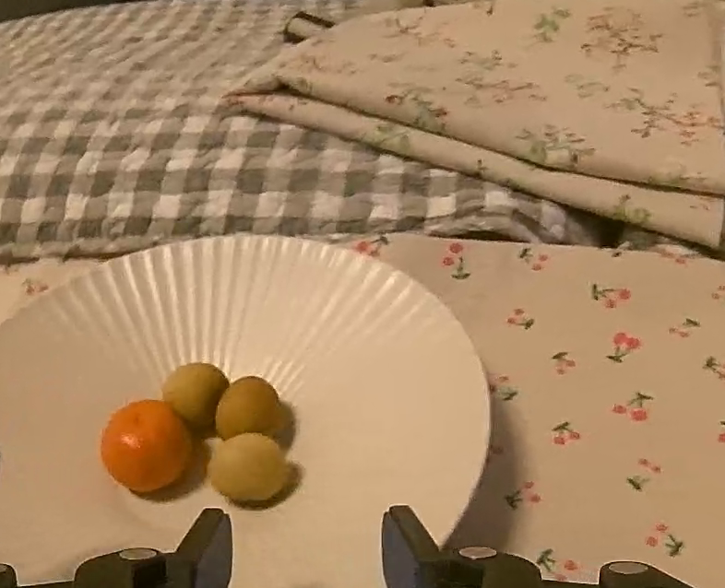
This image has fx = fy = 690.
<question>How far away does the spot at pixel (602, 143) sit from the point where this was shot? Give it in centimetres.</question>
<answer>36.9cm</answer>
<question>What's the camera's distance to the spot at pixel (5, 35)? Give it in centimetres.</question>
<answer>74.2cm</answer>
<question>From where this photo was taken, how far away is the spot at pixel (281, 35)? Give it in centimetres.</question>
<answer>61.7cm</answer>
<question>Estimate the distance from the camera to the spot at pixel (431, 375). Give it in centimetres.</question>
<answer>25.1cm</answer>
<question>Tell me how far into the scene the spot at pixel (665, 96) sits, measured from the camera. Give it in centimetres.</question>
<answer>39.7cm</answer>
